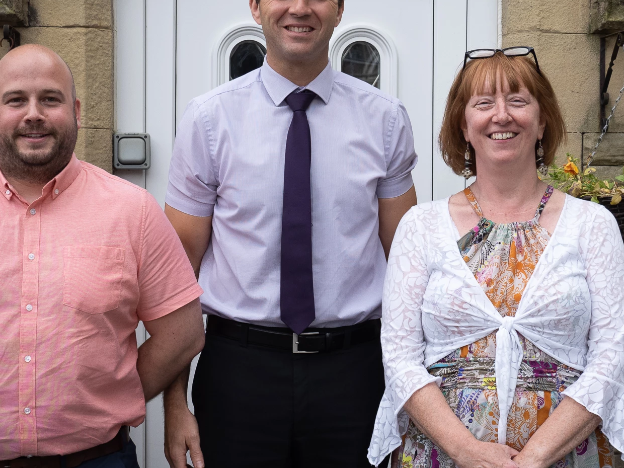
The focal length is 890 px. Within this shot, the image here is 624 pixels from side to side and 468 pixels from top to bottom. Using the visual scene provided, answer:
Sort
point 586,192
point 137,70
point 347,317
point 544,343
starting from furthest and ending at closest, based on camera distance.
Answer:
point 137,70 > point 586,192 > point 347,317 > point 544,343

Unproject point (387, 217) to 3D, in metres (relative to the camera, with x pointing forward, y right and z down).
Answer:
(2.37, 0.20, -0.05)

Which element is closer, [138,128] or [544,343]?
[544,343]

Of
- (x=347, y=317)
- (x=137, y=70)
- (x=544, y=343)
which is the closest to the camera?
(x=544, y=343)

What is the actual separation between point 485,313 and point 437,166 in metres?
1.50

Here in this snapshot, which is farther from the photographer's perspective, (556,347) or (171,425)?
(171,425)

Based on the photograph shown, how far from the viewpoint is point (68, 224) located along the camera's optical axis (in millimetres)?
1984

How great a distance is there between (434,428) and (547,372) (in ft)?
0.87

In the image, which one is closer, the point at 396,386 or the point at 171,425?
the point at 396,386

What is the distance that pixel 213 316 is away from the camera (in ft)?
7.54

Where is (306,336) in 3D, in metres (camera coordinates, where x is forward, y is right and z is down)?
(2.19, -0.01, 0.25)

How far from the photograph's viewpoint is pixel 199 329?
2166 mm

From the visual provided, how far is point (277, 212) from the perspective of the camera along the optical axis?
88.0 inches

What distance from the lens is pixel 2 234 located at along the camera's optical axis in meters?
1.95

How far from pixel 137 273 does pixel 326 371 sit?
0.52 metres

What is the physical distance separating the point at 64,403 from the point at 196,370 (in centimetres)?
44

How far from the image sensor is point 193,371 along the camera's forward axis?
3.33 metres

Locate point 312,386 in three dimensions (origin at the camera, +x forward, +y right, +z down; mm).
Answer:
(2172, 3, 372)

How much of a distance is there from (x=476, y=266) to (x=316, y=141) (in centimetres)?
61

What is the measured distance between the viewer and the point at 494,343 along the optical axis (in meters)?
1.84

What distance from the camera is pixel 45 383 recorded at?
1.92m

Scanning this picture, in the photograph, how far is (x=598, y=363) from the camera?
1815 millimetres

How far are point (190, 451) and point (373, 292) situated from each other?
60 cm
